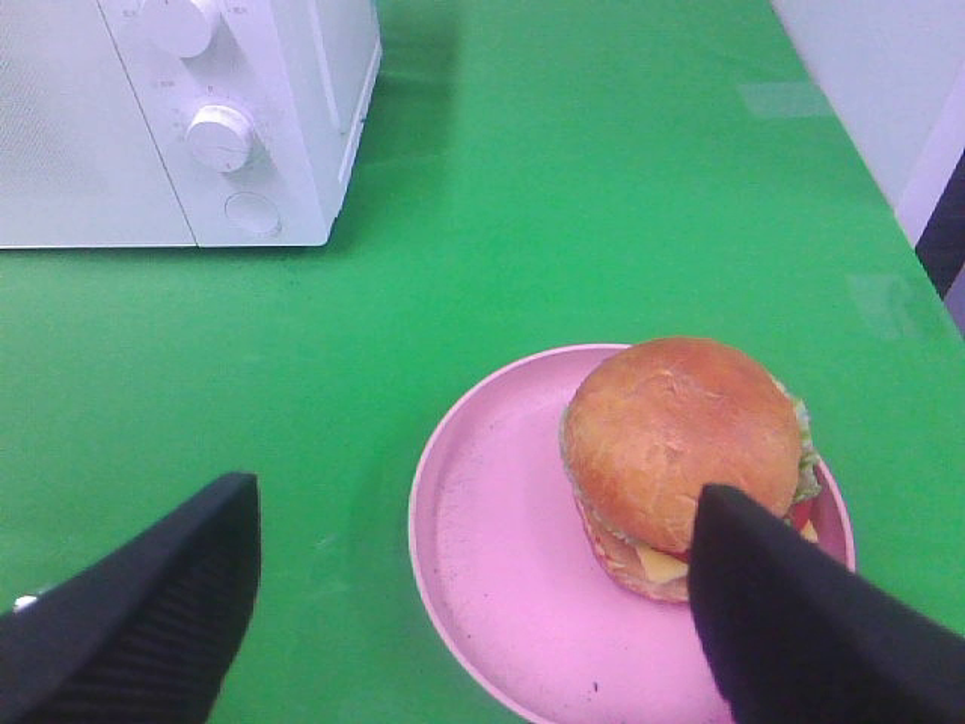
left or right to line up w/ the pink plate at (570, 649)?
right
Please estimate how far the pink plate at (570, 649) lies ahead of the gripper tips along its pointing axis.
0.164 m
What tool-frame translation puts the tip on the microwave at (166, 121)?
left: 0.185 m / up: 0.028 m / forward: 0.382 m
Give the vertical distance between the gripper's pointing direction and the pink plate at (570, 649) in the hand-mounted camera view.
down: 0.181 m
